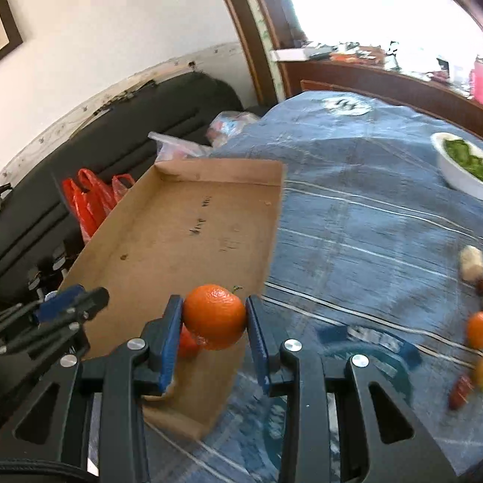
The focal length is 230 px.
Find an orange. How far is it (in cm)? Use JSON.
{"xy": [214, 315], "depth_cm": 10.3}
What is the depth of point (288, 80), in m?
0.893
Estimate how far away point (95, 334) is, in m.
0.206
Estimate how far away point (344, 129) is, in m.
0.346
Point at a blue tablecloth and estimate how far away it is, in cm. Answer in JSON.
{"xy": [364, 208], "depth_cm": 22.3}
